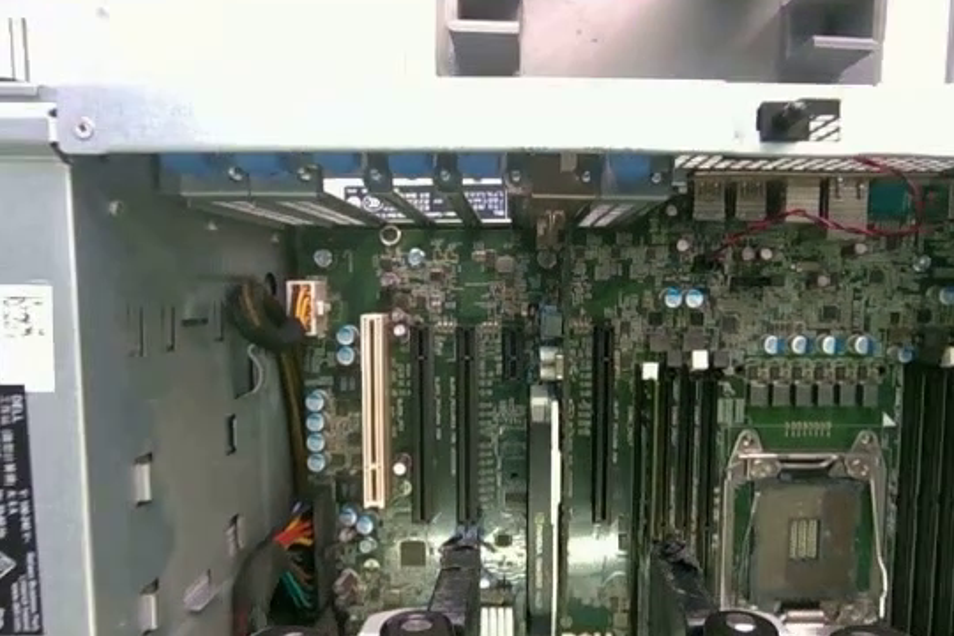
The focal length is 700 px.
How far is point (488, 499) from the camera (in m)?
0.322
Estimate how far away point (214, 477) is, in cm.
24.6
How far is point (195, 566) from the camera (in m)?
0.231
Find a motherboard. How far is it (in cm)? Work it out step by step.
Pixel: (677, 378)
Opposite edges: (317, 485), (922, 452)
Apparent span = √((922 − 317)² + (485 − 452)²) = 606 px
True span ≈ 27.9 cm
Distance from the camera = focal length × true span / apparent span = 700 × 27.9 / 606 = 32.2 cm
